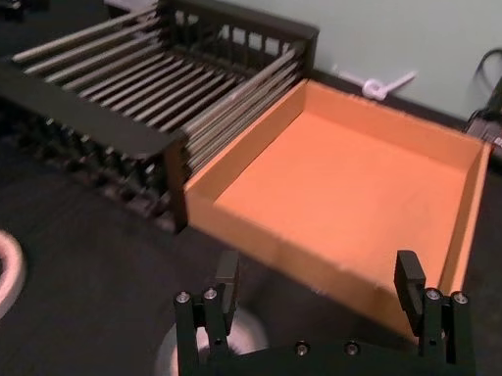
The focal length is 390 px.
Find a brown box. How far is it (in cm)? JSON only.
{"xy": [338, 180], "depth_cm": 36.2}
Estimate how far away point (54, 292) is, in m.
0.25
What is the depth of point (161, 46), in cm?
49.8
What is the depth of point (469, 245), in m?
0.27
